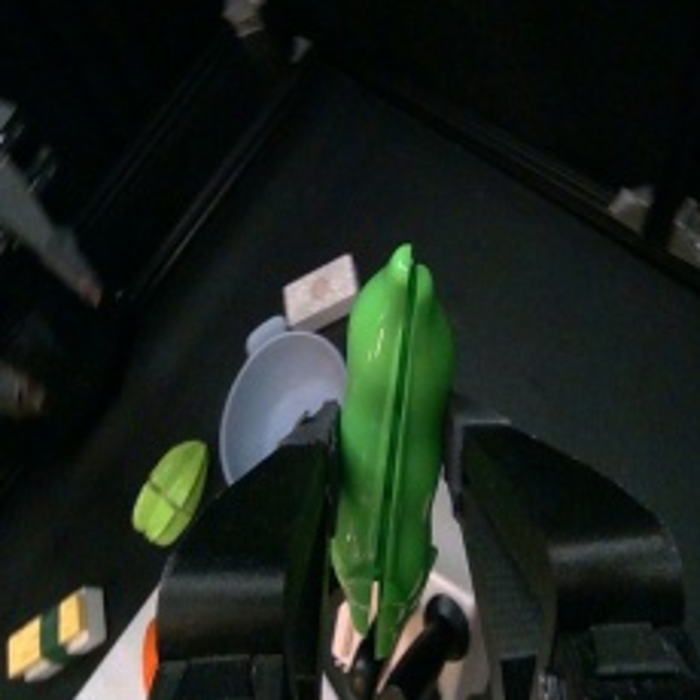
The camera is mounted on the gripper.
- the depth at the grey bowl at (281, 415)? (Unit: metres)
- 0.392 metres
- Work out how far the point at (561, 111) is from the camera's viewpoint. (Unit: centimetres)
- 34.4 centimetres
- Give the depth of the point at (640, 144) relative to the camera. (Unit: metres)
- 0.309 metres
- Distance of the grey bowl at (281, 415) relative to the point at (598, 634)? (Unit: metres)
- 0.336 metres
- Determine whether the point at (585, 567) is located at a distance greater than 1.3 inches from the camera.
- Yes
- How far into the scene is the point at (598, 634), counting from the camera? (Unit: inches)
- 2.7 inches
